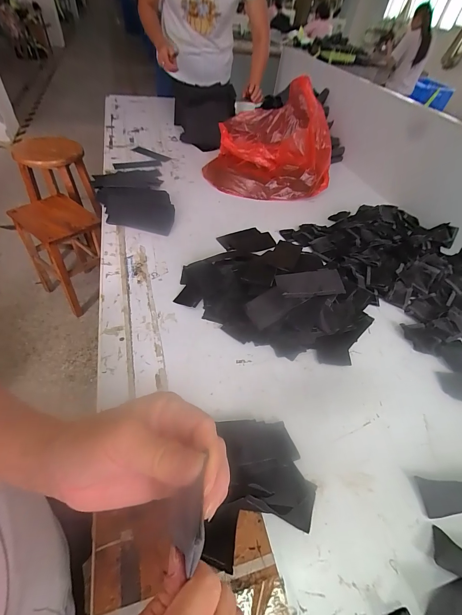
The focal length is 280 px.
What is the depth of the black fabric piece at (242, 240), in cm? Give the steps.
Edge pixels: (223, 247), (271, 236)
Real size ≈ 12.0 cm
Size in the image = √((271 - 223)² + (247 - 236)²) = 49 px
Distance = focal length × real size / size in the image = 280 × 12.0 / 49 = 68.6 cm
